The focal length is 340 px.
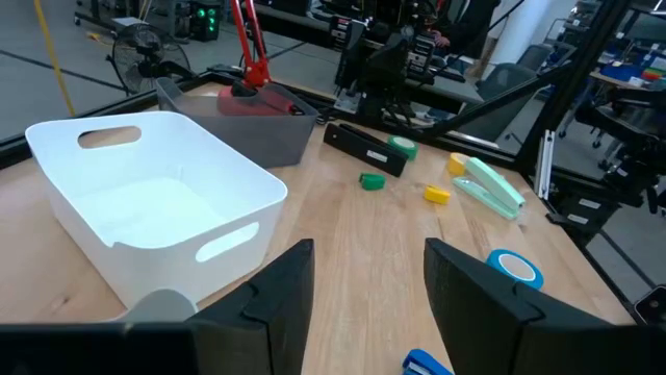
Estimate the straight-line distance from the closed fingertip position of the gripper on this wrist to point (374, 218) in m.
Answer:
0.34

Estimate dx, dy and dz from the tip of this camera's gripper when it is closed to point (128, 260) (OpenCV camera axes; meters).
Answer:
(-0.144, 0.026, 0.106)

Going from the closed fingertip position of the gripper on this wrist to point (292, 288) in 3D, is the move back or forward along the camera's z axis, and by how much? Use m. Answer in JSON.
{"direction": "back", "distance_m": 0.035}

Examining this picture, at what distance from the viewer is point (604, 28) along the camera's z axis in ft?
1.98

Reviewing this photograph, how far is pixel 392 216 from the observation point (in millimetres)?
464

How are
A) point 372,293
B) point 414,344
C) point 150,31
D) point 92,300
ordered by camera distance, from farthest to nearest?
point 150,31 → point 372,293 → point 414,344 → point 92,300

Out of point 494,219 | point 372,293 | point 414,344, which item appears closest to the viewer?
point 414,344

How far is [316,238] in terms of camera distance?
1.256 feet

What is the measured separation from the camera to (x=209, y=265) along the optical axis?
262mm

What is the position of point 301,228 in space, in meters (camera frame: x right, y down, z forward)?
(-0.040, 0.043, 0.389)

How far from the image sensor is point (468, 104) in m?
1.02

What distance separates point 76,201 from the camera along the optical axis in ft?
1.09

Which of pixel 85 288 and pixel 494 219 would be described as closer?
pixel 85 288

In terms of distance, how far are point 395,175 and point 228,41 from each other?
5075mm

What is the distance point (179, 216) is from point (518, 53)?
5.26 meters

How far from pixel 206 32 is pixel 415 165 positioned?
5.01 m

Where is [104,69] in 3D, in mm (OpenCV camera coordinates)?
(-2052, -1080, 2959)

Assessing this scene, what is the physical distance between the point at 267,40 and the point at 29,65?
2.85 metres

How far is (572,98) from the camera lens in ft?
2.19

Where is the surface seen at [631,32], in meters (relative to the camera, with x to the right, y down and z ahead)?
(4.014, -2.148, 4.535)

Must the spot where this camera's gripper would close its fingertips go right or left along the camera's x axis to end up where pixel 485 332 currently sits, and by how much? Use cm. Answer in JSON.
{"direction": "right", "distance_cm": 2.1}

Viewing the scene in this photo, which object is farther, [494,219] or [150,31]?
[150,31]

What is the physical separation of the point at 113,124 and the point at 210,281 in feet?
0.63

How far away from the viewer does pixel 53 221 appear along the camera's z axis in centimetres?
30.8

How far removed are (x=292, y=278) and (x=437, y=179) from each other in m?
0.57

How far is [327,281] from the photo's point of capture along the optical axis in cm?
33.0

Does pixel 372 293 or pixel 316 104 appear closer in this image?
pixel 372 293
